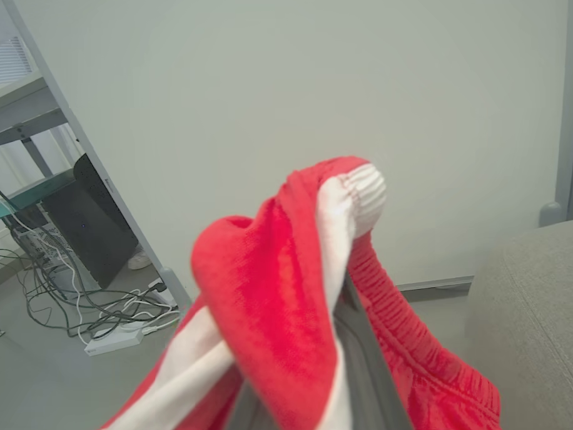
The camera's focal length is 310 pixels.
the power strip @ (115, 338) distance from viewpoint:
1.046 metres.
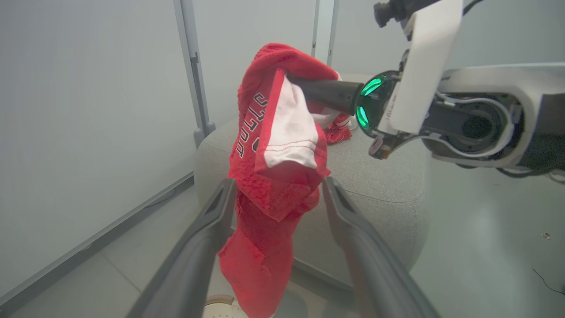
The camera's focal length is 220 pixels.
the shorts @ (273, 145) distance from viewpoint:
0.141 metres.
